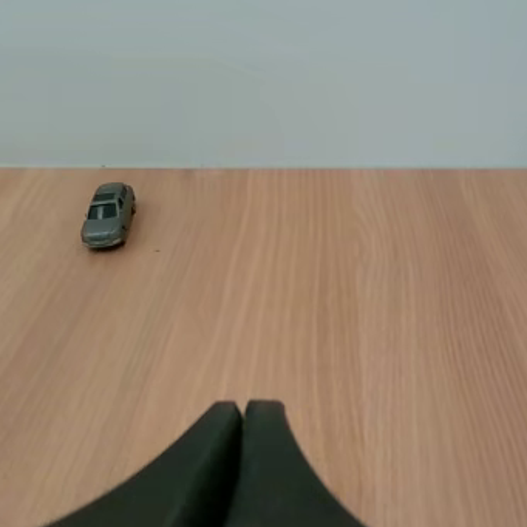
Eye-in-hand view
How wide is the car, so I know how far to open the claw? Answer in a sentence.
I'd say 29 millimeters.
